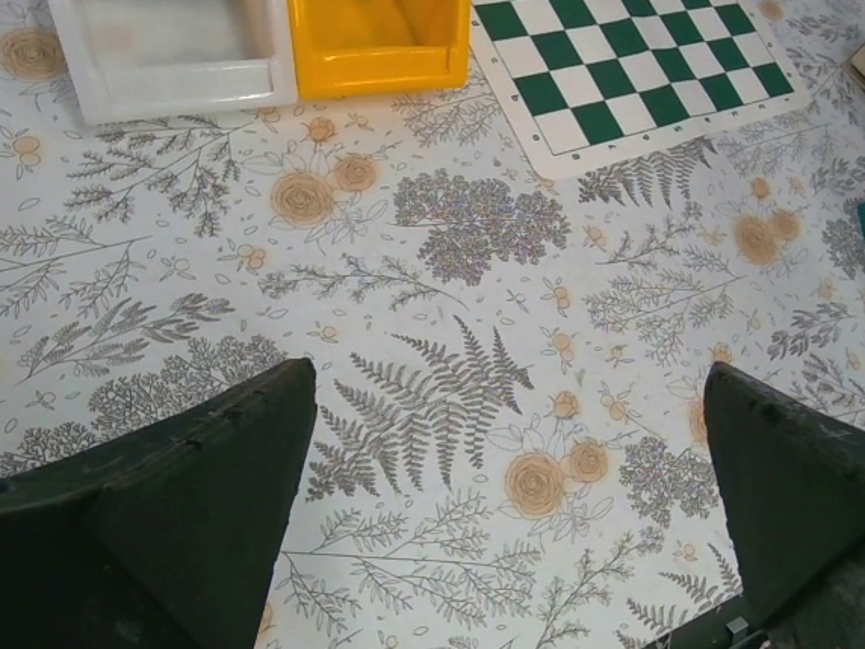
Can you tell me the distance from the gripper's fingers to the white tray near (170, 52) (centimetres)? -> 39.5 cm
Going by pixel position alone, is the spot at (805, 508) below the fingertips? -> yes
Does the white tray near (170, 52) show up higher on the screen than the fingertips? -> yes
